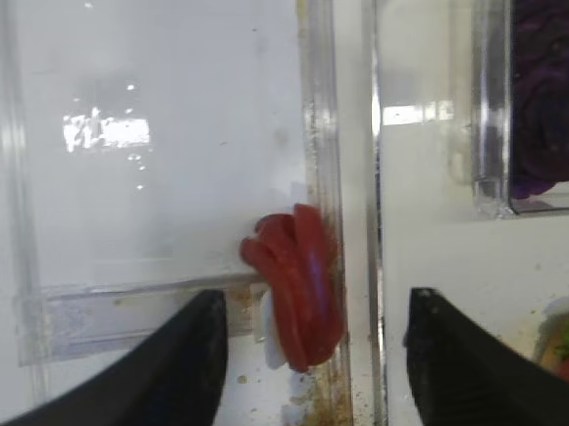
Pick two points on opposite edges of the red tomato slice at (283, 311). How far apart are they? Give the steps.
Actual span ≈ 7.0 cm
Endpoints: (251, 239), (307, 365)
Apparent span = √((307 − 251)² + (365 − 239)²) = 138 px
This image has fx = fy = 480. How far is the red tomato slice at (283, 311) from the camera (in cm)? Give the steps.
Depth = focal length × actual span ÷ apparent span = 480 × 7.0 ÷ 138 = 24.3 cm
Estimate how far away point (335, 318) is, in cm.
24.6
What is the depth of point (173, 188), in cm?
27.7
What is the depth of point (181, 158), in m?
0.276
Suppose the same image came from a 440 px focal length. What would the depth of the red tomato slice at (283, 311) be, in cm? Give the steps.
Depth = focal length × actual span ÷ apparent span = 440 × 7.0 ÷ 138 = 22.3 cm
